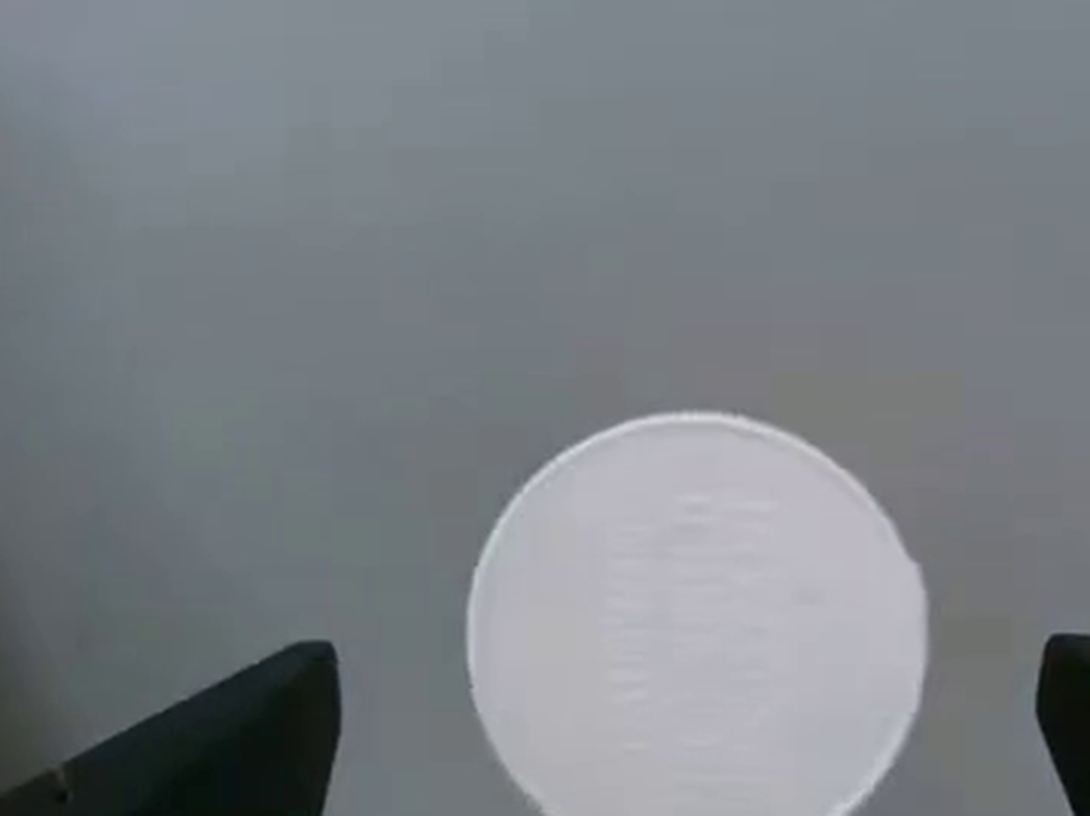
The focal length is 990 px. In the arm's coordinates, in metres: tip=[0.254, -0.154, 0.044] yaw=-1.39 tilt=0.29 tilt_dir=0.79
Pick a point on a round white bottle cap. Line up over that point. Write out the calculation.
Round white bottle cap: at (695, 640)
Where the gripper would land: (716, 700)
Error right in the image ≈ -0.001 m
Error up in the image ≈ 0.010 m
Image right, in the arm's axes = (cos(yaw), sin(yaw)) = (cos(-1.39), sin(-1.39)) = (0.180, -0.984)
Image up, in the arm's axes = (-sin(yaw), cos(yaw)) = (0.984, 0.180)
Move = error right * image right + error up * image up = -0.001 * (0.180, -0.984) + 0.010 * (0.984, 0.180) = (0.010, 0.003) m
New position = tip + move = (0.254, -0.154) + (0.010, 0.003) = (0.264, -0.151) m
Length of the move = sqrt(0.010^2 + 0.003^2) = 0.010 m
Lined up before the move (within 0.02 m)? 0.010 < 0.02, so yes
